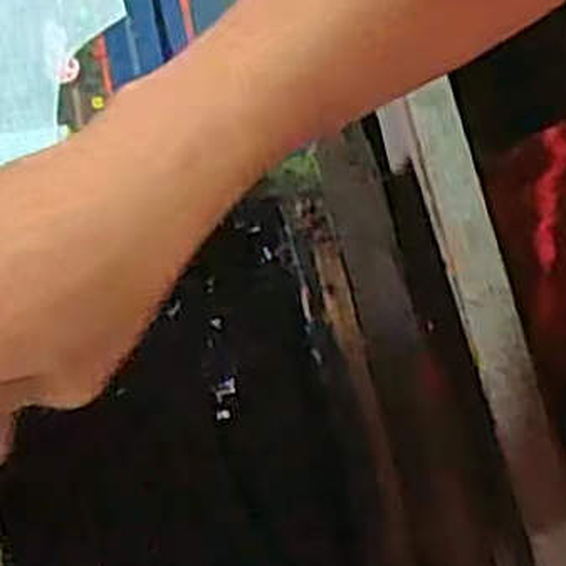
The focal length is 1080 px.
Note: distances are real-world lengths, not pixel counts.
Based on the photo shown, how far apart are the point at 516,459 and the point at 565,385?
0.370 feet

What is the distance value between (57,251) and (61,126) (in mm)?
197

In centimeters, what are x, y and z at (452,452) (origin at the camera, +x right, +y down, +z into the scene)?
(7.3, 7.4, 49.4)

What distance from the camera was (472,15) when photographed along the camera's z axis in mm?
403

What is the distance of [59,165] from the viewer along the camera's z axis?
34.1 centimetres

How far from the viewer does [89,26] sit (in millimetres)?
527

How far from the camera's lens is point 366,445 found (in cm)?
48.8

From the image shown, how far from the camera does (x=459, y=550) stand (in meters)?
0.485

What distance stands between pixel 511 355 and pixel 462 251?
55 mm

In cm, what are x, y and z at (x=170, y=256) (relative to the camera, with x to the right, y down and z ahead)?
(-3.6, -0.9, 34.3)

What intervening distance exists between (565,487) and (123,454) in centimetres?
19.7

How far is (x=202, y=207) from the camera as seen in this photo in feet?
1.138

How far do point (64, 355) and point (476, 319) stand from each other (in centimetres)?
25.0

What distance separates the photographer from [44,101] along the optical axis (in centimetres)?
51.2

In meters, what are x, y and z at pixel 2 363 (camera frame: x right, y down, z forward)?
(-0.087, 0.025, 0.327)

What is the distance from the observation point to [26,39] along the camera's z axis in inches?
20.51

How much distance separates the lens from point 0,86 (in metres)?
0.513
